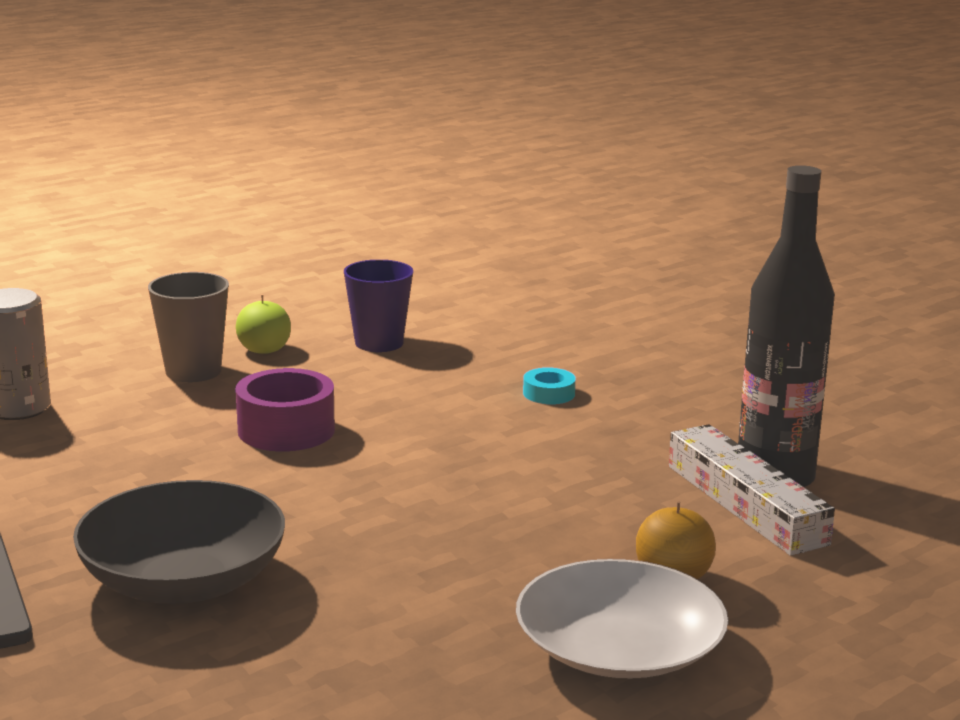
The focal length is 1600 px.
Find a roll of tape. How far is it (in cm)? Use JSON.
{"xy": [285, 418], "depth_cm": 155.9}
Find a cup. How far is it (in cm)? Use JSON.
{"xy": [378, 302], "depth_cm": 178.2}
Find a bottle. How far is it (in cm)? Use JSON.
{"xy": [789, 340], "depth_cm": 145.4}
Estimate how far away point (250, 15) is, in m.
3.718
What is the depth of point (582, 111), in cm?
289.7
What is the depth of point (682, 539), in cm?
131.3
